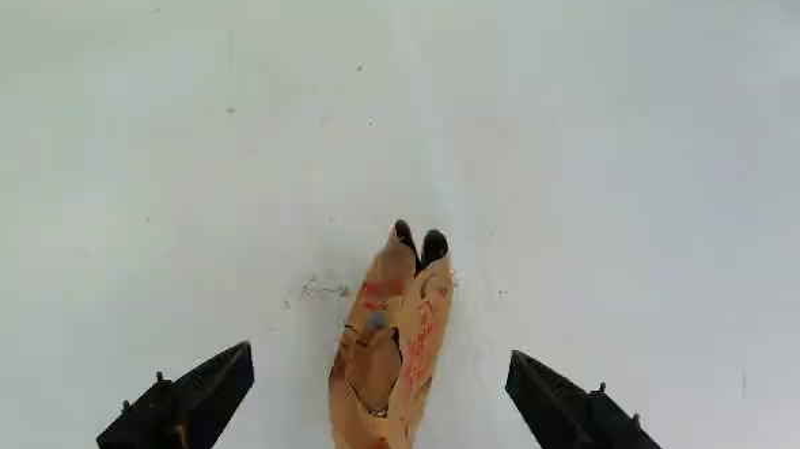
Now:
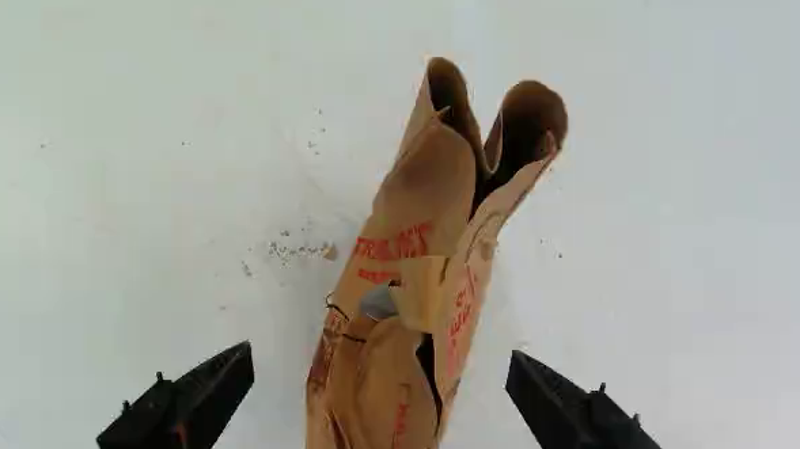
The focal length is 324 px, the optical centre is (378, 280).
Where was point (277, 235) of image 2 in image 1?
[308, 280]
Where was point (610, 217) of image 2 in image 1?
[533, 269]
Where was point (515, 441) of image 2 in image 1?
[473, 425]
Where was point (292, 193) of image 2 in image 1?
[319, 251]
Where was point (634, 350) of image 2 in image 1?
[555, 360]
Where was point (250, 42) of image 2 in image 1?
[294, 154]
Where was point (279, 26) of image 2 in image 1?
[313, 144]
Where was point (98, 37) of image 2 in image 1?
[191, 147]
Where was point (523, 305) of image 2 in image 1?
[476, 328]
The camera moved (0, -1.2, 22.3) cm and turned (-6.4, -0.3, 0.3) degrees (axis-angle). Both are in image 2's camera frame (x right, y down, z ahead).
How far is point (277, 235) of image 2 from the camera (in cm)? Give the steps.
Match in image 1: (308, 280)
Lens distortion: small
With the camera's turn undone = (308, 280) rotated by (6.4, 0.3, -0.3) degrees = (309, 244)
Parallax in x = 309 - 277 = 32 px
Pixels from centre = 309 - 378 = -69 px
Depth = (focal length × move right - pixels from centre × move ahead) / parallax = (324 × 0 - (-69) × 22.3) / 32 = (0 - (-1538.7)) / 32 = 1538.7 / 32 = 48.1 cm
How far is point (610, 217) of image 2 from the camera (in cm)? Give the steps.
Match in image 1: (533, 269)
Lens distortion: small
With the camera's turn undone = (533, 269) rotated by (6.4, 0.3, -0.3) degrees = (537, 232)
Parallax in x = 537 - 610 = -73 px
Pixels from centre = 537 - 378 = 159 px
Depth = (focal length × move right - pixels from centre × move ahead) / parallax = (324 × 0 - 159 × 22.3) / (-73) = (0 - 3545.7) / (-73) = -3545.7 / (-73) = 48.6 cm
